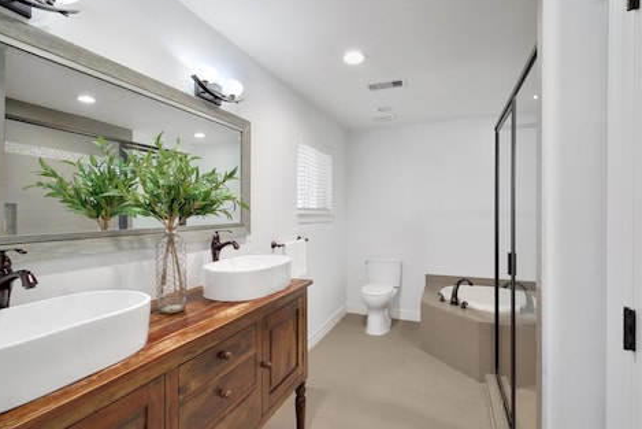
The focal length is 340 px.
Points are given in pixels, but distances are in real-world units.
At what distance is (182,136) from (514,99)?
1.95 metres

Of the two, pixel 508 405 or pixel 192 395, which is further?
pixel 508 405

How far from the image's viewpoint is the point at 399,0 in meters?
1.73

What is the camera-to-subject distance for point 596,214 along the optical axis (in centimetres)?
89

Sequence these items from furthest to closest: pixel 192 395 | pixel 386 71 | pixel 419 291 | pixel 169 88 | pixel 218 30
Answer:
pixel 419 291 > pixel 386 71 > pixel 218 30 > pixel 169 88 > pixel 192 395

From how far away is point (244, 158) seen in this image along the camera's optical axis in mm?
2218

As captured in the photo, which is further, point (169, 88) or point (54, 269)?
point (169, 88)

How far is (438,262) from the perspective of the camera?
13.1ft

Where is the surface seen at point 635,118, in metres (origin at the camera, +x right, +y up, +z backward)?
(0.71, 0.22, -0.78)

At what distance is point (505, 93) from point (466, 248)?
1685mm

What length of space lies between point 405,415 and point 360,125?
121 inches

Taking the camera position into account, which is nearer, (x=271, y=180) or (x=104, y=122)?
(x=104, y=122)

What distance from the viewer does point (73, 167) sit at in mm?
1261

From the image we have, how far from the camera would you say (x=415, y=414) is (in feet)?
7.28

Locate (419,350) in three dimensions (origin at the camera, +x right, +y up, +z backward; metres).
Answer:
(0.93, -1.29, -3.24)

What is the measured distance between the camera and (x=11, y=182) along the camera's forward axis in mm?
1082

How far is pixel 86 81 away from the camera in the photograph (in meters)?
1.32

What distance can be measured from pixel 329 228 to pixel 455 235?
57.8 inches

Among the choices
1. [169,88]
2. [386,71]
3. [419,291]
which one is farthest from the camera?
[419,291]

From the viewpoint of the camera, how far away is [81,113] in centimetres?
130

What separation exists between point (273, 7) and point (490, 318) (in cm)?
268

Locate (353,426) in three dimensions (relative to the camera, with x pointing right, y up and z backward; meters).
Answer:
(0.20, -1.31, -2.08)

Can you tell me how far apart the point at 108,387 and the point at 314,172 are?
2771 mm
